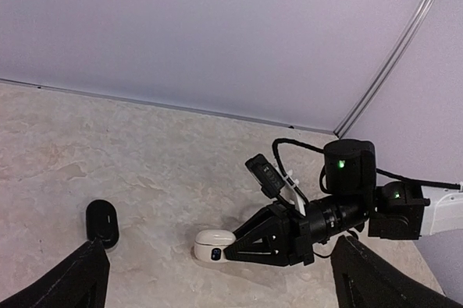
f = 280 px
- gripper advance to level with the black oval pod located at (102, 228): 14.3 centimeters
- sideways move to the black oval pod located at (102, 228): left by 13.3 centimeters
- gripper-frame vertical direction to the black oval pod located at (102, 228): down
